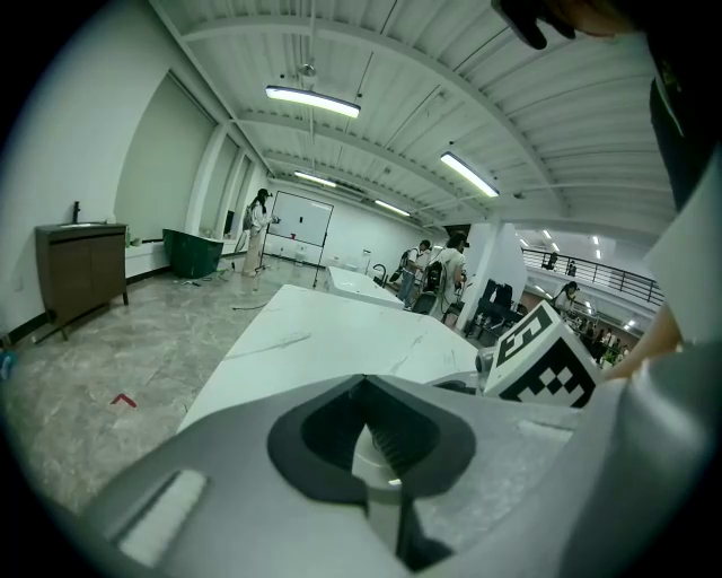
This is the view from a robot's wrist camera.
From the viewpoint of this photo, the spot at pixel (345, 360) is 0.31 meters away.
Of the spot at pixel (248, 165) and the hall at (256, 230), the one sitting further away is the spot at pixel (248, 165).
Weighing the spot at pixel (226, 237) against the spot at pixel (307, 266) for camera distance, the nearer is the spot at pixel (226, 237).
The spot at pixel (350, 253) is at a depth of 4.88 meters.
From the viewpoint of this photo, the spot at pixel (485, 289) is 3.31 meters away.
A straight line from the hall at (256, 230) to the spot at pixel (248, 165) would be 2.60 meters long.
